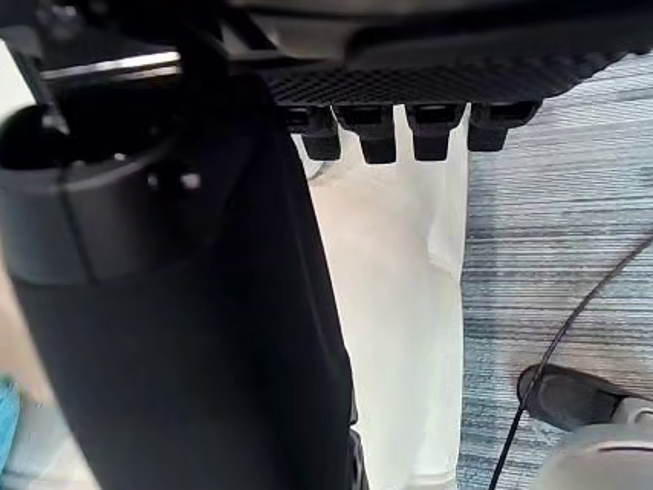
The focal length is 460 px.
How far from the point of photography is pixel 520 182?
0.634 meters

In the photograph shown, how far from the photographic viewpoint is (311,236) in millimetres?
68

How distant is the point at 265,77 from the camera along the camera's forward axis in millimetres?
60

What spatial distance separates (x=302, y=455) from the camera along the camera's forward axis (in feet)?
0.214

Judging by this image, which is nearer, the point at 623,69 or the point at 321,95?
the point at 321,95

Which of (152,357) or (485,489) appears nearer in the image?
(152,357)

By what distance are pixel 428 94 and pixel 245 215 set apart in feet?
0.120

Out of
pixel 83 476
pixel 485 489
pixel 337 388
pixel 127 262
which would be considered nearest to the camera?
pixel 127 262

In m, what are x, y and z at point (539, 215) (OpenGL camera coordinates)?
(0.297, 0.041, -0.613)

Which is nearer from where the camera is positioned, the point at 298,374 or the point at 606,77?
the point at 298,374

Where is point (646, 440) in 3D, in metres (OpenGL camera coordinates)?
(0.135, -0.083, -0.186)

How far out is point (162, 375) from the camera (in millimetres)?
53

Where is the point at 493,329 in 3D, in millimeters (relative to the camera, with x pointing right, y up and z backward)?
(225, -114, -606)

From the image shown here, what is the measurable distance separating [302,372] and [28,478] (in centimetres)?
31.5

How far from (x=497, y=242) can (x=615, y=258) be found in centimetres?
15.0

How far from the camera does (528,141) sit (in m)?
0.645

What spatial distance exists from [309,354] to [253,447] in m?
0.013

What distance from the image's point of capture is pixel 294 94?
70 millimetres

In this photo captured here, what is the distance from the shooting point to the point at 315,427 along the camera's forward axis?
6.7 cm

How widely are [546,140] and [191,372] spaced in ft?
2.263

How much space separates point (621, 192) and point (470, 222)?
0.204 m

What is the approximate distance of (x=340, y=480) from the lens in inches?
2.92

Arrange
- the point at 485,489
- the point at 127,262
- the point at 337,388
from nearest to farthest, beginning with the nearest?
1. the point at 127,262
2. the point at 337,388
3. the point at 485,489
